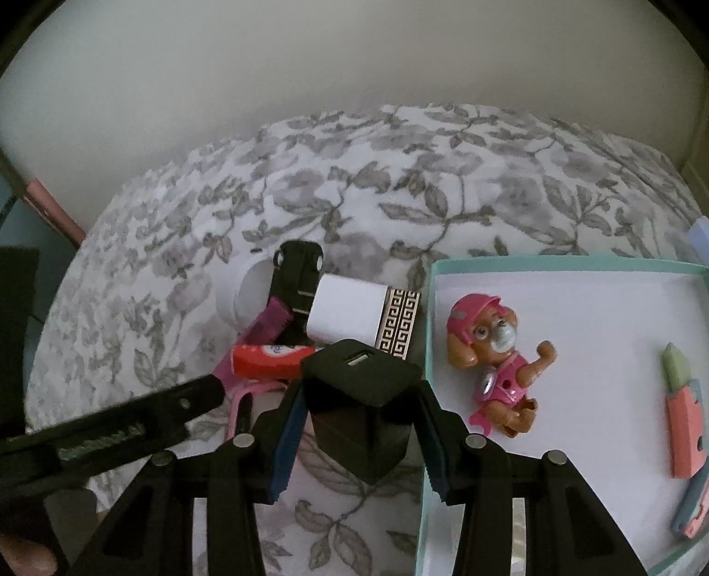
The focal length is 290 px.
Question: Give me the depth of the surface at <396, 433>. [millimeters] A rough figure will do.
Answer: About 95 mm

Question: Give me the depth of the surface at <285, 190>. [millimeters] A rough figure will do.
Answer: About 279 mm

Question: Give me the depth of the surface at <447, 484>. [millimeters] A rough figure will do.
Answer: About 58 mm

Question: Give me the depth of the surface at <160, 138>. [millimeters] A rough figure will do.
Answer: About 470 mm

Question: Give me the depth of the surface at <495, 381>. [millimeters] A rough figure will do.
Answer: About 120 mm

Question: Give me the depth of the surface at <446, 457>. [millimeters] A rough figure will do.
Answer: About 65 mm

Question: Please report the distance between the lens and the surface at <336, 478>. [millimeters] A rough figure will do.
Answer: About 138 mm

